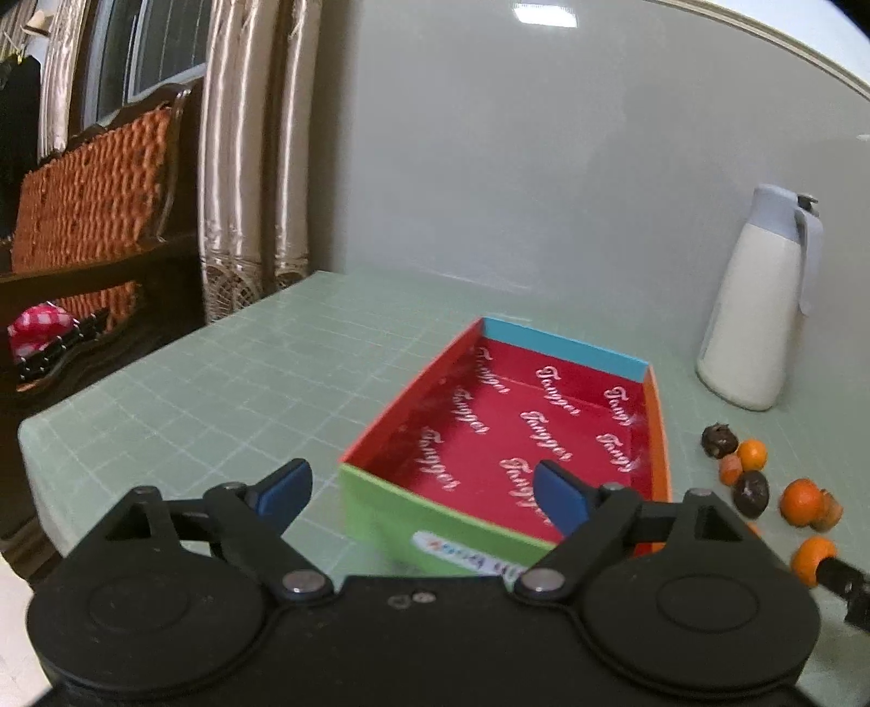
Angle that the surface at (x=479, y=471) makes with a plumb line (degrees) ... 89°
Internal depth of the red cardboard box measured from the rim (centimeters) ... 5.5 cm
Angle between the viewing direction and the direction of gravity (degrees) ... 64°
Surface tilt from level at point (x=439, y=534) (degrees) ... 90°
